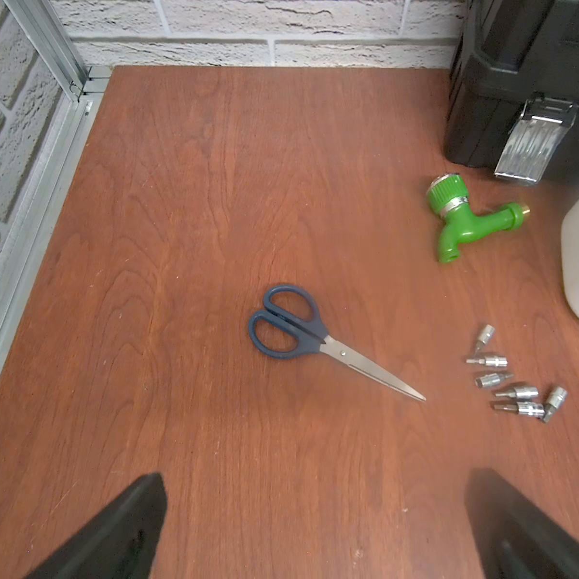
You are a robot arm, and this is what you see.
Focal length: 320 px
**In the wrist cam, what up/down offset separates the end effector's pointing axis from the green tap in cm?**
0.4 up

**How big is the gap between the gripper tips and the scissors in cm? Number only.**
19.8

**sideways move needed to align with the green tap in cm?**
14.8 to the right

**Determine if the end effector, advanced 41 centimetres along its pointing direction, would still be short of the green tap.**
no

